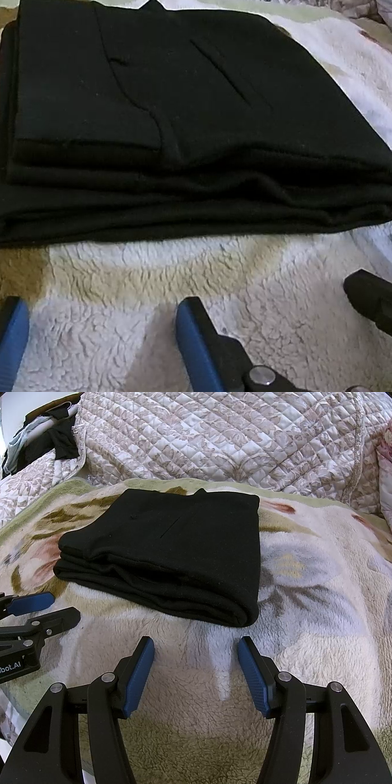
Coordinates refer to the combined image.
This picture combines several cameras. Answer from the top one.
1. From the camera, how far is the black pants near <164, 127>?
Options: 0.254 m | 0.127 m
0.127 m
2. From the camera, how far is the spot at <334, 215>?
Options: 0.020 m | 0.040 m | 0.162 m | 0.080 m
0.162 m
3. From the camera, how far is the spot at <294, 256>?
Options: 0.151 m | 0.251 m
0.151 m
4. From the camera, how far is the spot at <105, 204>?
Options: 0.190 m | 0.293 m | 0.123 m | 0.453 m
0.123 m
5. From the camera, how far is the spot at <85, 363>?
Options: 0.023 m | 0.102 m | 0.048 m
0.102 m
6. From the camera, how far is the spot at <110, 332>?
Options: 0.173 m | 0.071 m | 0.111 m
0.111 m
